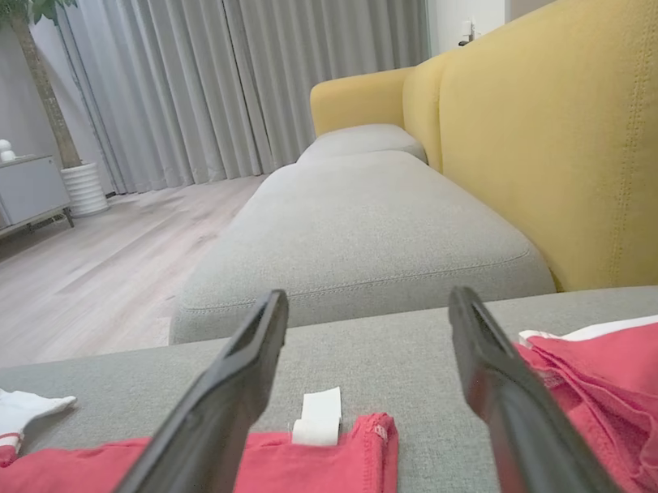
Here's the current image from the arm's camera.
Input: is the yellow backrest at (x=654, y=108) closer than 20 centimetres to the camera
Output: no
Input: how much further back is pixel (x=340, y=348) compared to the hem at (x=380, y=479)
Round it.
Output: Pixel (x=340, y=348) is 14 centimetres farther back.
Input: If you measured from the camera, would pixel (x=69, y=461) or pixel (x=472, y=316) be closer?
Output: Pixel (x=472, y=316) sits closer.
